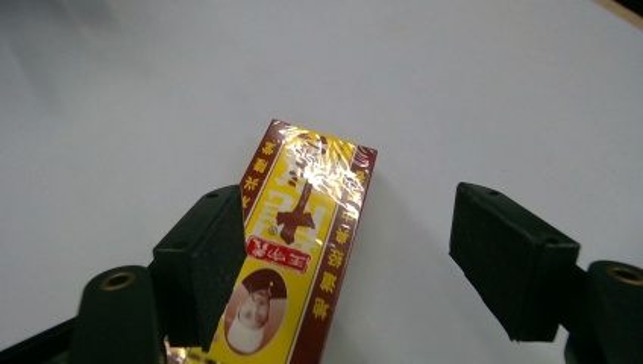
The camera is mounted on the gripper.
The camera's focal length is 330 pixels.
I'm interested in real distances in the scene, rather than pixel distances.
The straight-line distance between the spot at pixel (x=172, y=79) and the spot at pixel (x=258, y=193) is 11.7 cm.
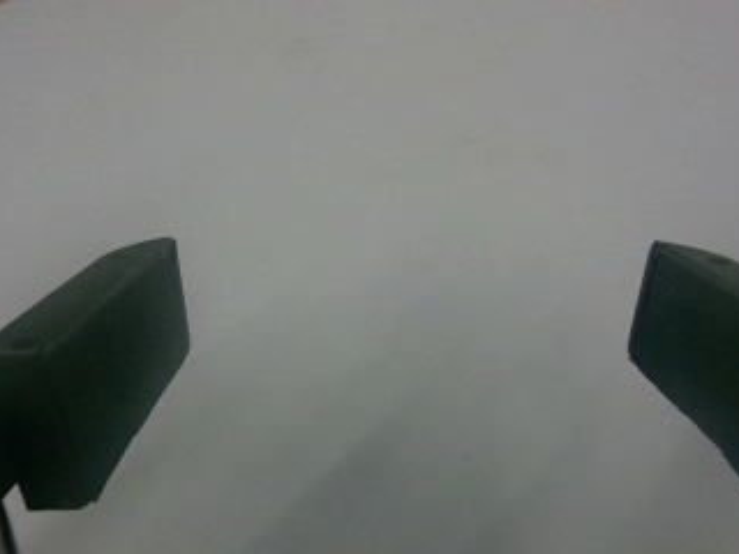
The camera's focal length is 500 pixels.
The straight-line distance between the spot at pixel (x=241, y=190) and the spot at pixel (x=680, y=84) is 19.5 cm.
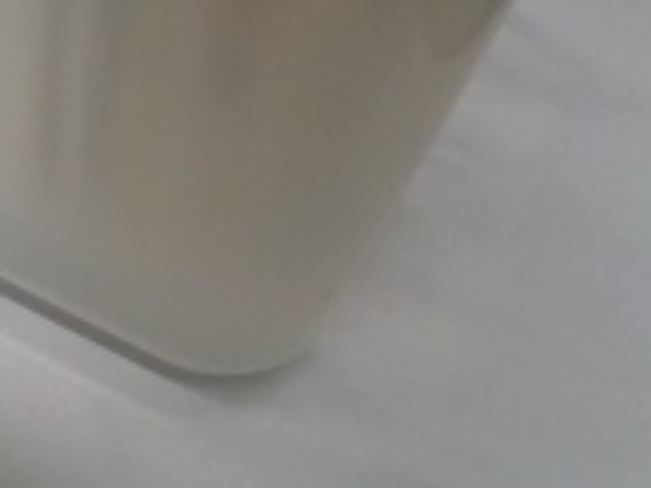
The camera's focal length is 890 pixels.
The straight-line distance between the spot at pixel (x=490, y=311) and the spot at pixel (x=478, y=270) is 1.2 cm.
